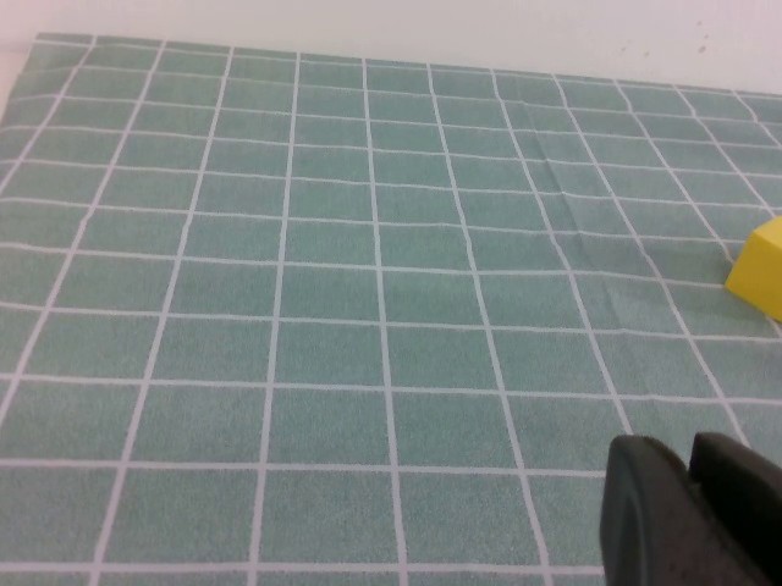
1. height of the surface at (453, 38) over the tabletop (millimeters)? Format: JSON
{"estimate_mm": 21}
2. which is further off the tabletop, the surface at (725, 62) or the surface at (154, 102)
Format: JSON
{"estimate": "surface at (725, 62)"}
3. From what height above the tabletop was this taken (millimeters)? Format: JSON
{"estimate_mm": 216}
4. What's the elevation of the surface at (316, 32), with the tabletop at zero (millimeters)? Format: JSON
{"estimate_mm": 16}
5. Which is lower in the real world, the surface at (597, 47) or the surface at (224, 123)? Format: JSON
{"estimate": "surface at (224, 123)"}
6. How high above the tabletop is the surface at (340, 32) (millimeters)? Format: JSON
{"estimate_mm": 18}
